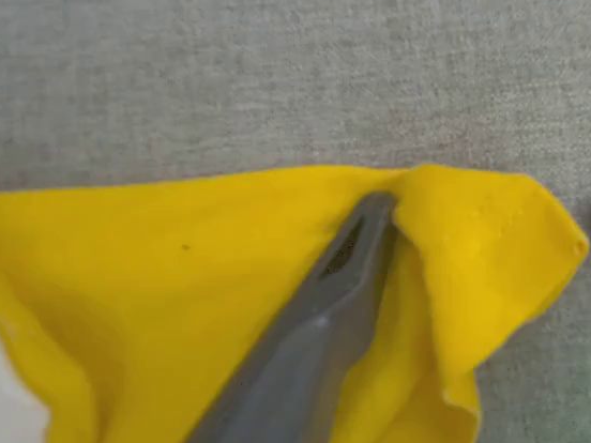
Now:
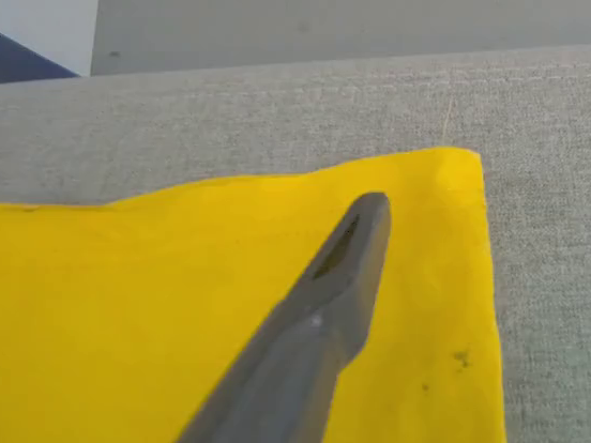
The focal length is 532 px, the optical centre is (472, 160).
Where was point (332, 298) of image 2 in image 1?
on the gripper
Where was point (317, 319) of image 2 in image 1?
on the gripper
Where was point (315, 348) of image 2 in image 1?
on the gripper
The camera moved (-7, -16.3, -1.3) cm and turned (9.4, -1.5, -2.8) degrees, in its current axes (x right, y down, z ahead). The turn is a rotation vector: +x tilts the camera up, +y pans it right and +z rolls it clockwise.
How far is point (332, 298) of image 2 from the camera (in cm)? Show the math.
Match in image 1: it moves with the camera, so can't triangulate
Depth by eye ≈ 8.3 cm
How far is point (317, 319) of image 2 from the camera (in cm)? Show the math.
Match in image 1: it moves with the camera, so can't triangulate
Depth by eye ≈ 8.0 cm
